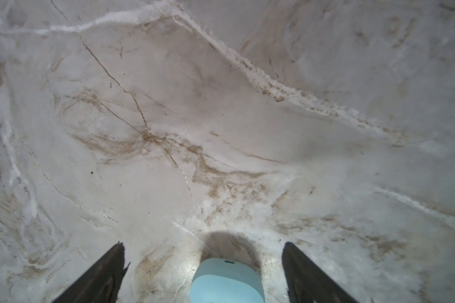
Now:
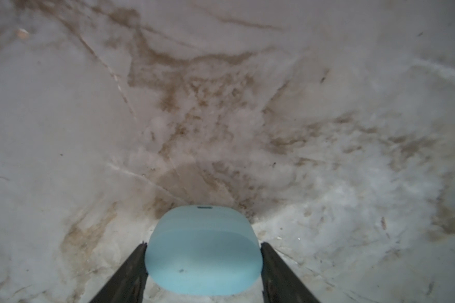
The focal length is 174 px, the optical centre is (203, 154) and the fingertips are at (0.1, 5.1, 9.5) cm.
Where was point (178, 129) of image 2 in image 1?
[217, 208]
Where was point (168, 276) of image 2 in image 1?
out of view
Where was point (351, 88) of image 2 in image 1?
[331, 199]
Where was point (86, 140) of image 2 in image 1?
[164, 207]
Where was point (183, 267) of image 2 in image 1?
[213, 301]
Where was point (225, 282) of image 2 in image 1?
out of view
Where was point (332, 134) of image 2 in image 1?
[321, 227]
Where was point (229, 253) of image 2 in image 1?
[243, 298]
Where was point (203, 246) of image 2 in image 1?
[227, 290]
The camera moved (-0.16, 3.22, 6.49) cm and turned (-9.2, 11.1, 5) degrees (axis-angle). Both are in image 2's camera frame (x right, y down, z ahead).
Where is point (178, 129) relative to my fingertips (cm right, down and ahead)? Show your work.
In image 1: (217, 208)
Lens distortion: small, but non-square pixels can throw off triangulation
Estimated depth ≈ 9.3 cm
Right of the camera = (x - centre x) × depth / focal length = (178 - 203) × 9.3 / 174 = -1.3 cm
Down from the camera = (y - centre y) × depth / focal length = (129 - 154) × 9.3 / 174 = -1.3 cm
From the fingertips = (right, down, depth) - fingertips = (-1.3, -1.3, 9.3) - (0.1, 5.1, 9.5) = (-1.4, -6.4, -0.2) cm
Between the fingers? no
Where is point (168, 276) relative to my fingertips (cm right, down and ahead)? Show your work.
In image 1: out of view, so can't triangulate
Estimated depth ≈ 8.6 cm
Right of the camera ≈ -1.7 cm
Down from the camera ≈ 5.7 cm
From the fingertips = (right, down, depth) - fingertips = (-1.7, 5.7, 8.6) - (0.1, 5.1, 9.5) = (-1.8, 0.6, -0.9) cm
Between the fingers? yes
